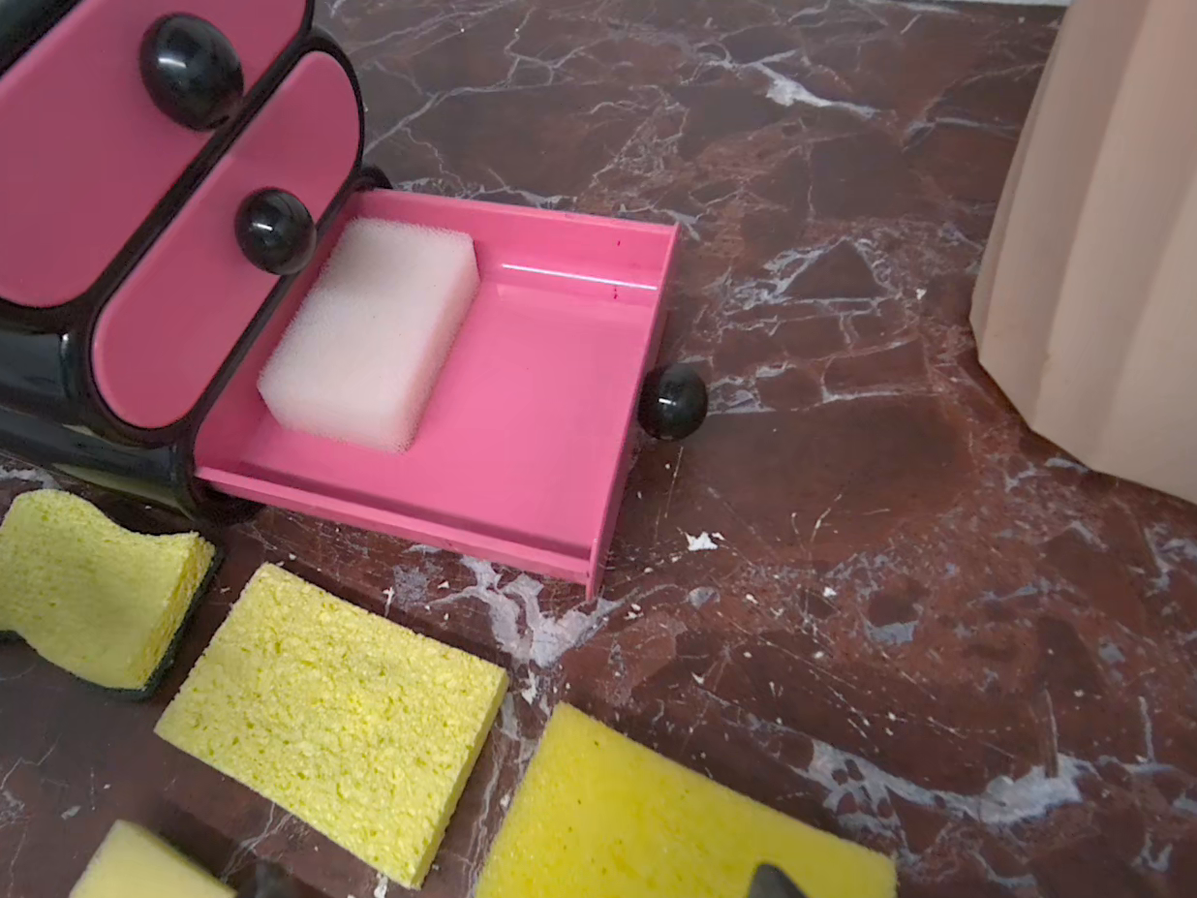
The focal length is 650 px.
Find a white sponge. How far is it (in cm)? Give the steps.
Location: (351, 376)
Endpoints: (324, 436), (414, 225)
Size in pixels = √((414 - 324)² + (436 - 225)²) = 229 px
Real size ≈ 11.5 cm
Distance from the camera = focal length · real size / size in pixels = 650 · 11.5 / 229 = 32.6 cm
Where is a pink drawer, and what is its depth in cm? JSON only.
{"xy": [60, 158], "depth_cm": 19.5}
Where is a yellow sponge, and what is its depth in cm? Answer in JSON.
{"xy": [628, 851], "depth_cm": 21.1}
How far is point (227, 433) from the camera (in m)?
0.295
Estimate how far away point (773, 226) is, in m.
0.352
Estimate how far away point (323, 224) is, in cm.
31.0
